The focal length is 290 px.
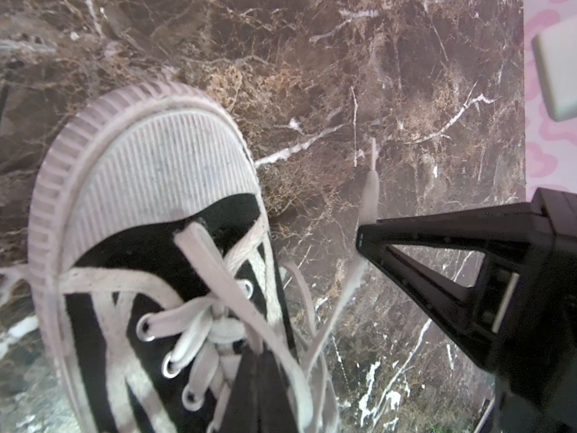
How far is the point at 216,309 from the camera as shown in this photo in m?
0.116

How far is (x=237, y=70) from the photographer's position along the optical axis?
0.513ft

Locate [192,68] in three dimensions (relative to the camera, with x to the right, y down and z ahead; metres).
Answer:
(-0.049, -0.070, 0.140)

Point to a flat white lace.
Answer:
[215, 278]

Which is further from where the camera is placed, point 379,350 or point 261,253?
point 379,350

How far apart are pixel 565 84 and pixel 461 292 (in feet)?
0.339

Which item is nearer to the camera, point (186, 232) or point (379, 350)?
point (186, 232)

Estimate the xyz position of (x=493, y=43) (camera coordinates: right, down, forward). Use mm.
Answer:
(252, -203, 388)

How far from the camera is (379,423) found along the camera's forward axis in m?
0.287

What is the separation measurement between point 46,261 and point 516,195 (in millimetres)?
589

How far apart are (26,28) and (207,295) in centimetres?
11.7

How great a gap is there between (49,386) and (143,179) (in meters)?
0.094

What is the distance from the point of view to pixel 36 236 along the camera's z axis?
0.086m

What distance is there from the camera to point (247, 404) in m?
0.072

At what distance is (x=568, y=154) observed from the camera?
529mm

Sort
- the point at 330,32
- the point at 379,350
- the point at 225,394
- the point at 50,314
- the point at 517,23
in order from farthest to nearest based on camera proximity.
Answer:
the point at 517,23 > the point at 379,350 > the point at 330,32 > the point at 225,394 > the point at 50,314

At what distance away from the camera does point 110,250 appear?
0.307 ft

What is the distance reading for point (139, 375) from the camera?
0.322 ft
